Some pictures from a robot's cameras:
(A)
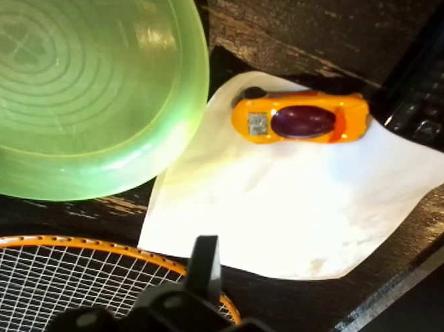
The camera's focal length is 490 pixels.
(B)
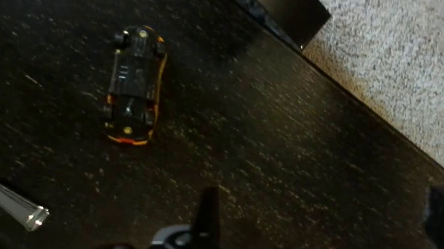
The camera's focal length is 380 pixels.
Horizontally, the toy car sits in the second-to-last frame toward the right.
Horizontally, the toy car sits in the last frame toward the left.
